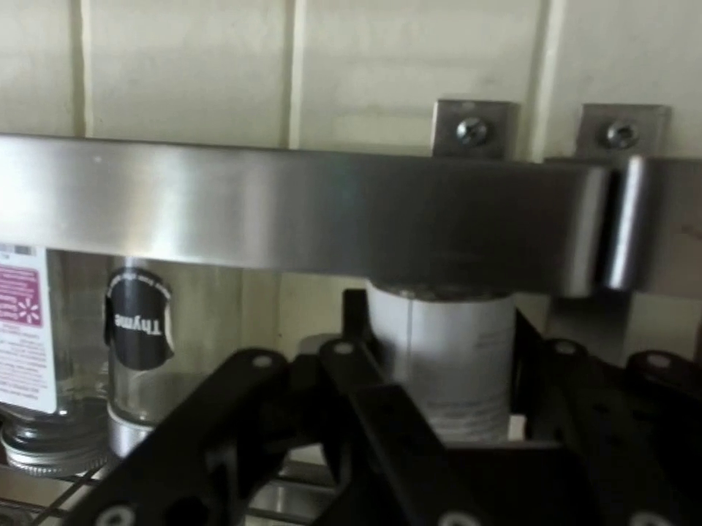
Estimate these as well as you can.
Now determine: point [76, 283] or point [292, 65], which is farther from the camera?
point [292, 65]
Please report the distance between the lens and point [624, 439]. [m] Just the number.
0.091
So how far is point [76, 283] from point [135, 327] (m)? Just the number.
0.025
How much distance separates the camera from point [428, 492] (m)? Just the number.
0.075
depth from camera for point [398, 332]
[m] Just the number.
0.131
